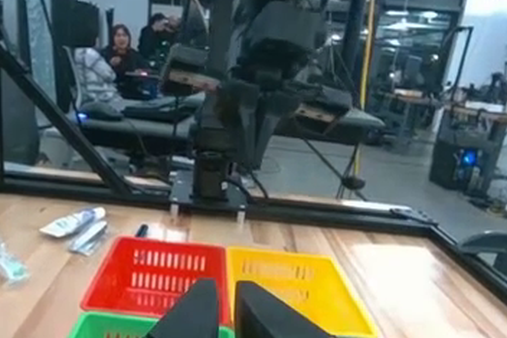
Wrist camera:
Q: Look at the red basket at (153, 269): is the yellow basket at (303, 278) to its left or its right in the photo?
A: right
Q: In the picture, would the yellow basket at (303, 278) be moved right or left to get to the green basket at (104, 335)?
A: left
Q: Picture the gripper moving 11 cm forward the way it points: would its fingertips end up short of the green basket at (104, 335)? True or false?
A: True
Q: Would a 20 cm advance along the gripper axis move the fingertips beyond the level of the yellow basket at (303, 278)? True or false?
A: False
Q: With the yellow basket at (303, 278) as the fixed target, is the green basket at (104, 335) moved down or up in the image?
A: up
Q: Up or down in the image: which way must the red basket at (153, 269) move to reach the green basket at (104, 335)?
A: down
